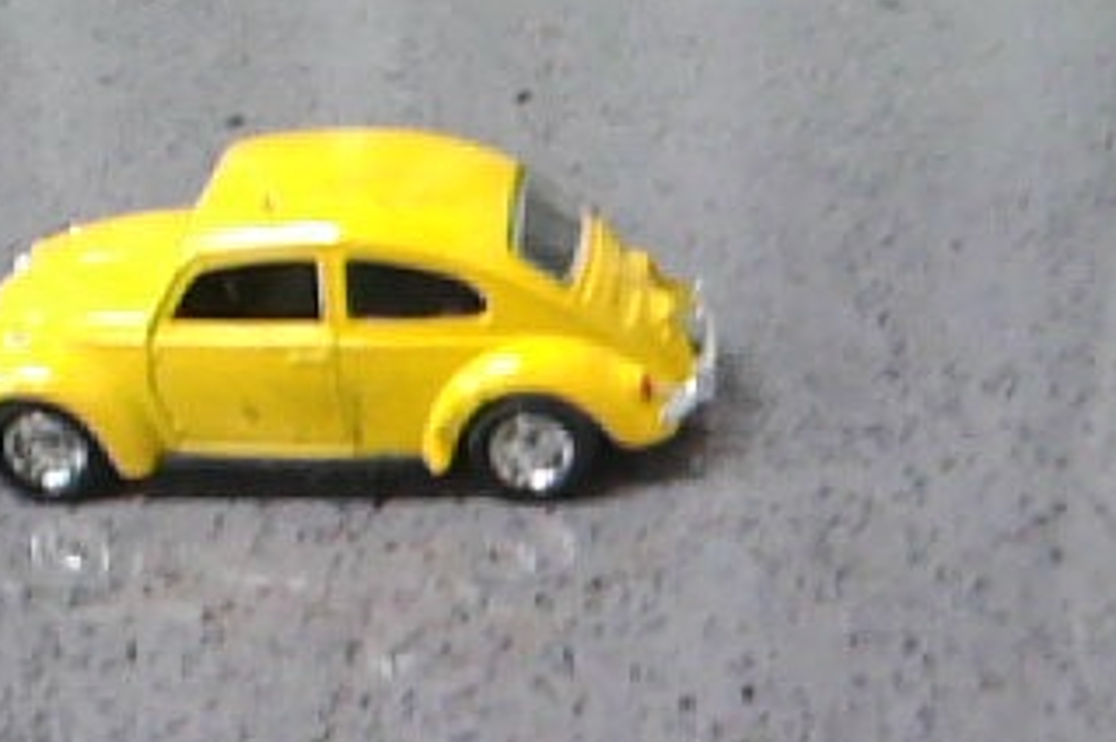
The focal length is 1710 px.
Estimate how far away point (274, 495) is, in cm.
24.6
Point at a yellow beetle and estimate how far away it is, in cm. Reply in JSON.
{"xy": [365, 292], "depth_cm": 22.7}
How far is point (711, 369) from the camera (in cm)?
24.5
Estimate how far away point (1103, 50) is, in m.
0.36
